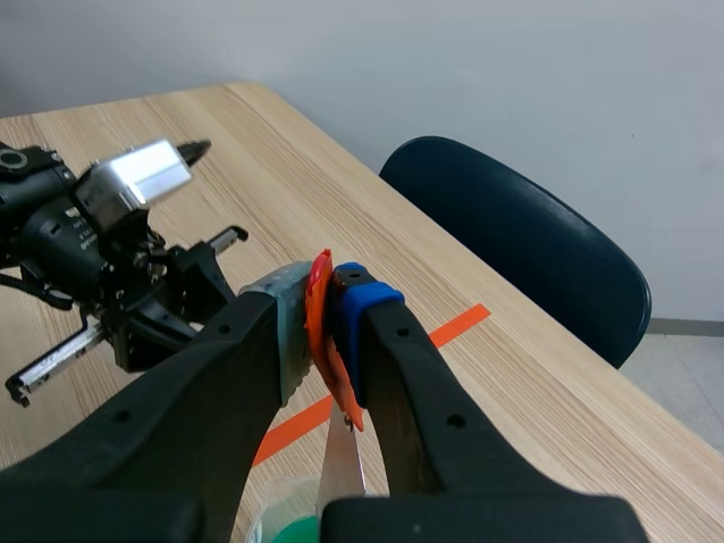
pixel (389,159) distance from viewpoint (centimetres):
70.8
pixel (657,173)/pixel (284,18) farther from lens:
pixel (657,173)
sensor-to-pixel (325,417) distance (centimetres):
41.0
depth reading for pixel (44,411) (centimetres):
37.9
